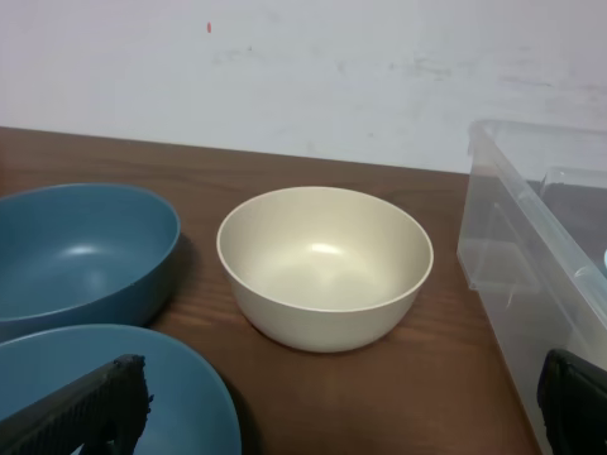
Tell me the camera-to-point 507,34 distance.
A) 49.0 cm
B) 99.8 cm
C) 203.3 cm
A)
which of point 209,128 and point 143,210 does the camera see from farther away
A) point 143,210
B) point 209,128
B)
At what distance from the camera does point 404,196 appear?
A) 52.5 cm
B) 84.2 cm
A)
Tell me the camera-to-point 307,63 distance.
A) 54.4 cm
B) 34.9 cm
A)
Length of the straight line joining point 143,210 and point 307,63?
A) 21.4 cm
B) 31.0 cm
B)
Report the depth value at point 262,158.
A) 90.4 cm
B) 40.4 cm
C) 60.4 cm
C)
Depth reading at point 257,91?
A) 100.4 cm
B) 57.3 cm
B)
